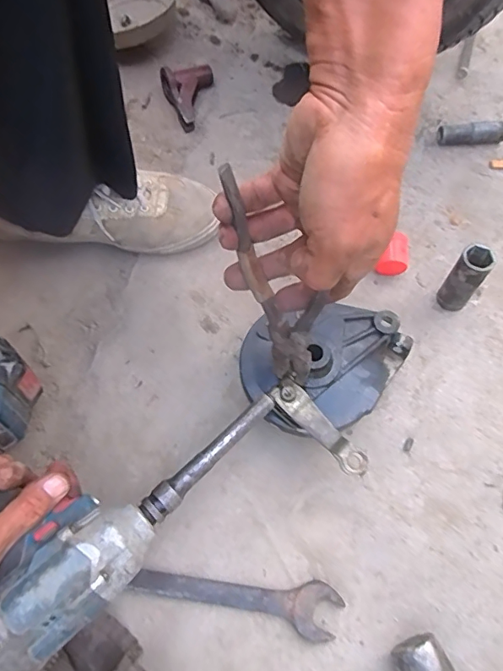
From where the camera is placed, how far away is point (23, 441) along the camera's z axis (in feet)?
1.550

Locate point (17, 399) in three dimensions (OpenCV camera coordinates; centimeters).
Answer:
(-19.9, 5.4, 41.6)

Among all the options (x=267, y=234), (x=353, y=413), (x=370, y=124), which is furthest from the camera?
(x=353, y=413)

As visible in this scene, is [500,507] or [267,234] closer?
[267,234]

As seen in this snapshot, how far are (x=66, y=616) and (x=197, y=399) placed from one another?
0.212 metres

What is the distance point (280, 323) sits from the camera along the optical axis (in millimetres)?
373

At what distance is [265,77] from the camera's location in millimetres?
666

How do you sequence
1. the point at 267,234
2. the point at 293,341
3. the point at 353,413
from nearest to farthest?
1. the point at 267,234
2. the point at 293,341
3. the point at 353,413

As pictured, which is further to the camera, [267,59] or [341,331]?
[267,59]

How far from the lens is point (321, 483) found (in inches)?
17.32

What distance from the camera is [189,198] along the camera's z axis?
544 millimetres

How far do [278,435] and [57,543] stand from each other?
20.5 centimetres

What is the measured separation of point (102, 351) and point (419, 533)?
0.345 meters

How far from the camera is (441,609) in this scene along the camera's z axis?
396mm

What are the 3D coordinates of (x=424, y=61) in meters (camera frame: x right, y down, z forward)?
(0.078, -0.123, 0.220)

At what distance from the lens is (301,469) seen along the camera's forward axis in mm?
446

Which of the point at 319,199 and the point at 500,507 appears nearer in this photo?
the point at 319,199

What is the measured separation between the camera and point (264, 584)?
0.406m

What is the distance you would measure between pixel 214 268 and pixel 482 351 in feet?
0.944

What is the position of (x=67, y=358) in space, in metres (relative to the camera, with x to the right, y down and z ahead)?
(-0.190, 0.024, 0.507)

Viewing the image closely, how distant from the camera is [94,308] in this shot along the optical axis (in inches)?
20.97

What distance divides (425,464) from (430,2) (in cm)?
35.6

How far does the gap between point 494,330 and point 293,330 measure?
0.252m
